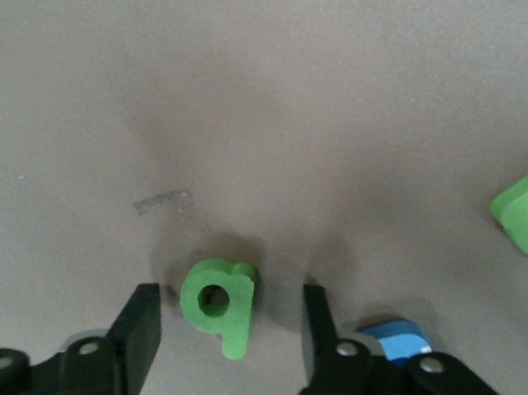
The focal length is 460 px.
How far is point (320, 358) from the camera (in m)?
0.11
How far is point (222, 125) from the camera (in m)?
0.14
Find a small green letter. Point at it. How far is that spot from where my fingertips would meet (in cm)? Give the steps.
Where the fingertips would meet: at (228, 327), depth ~ 16.4 cm
Small green letter: at (218, 287), depth ~ 15.6 cm
Ahead = object depth - fingertip depth = 15.6 - 16.4 = -0.8 cm
Right of the fingertips ~ -0.3 cm
Down from the fingertips ~ -1.7 cm
Total distance = sqrt(ahead**2 + right**2 + down**2) = sqrt((-0.8)**2 + (-0.3)**2 + (-1.7)**2) = 1.9 cm
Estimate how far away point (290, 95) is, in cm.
14.0
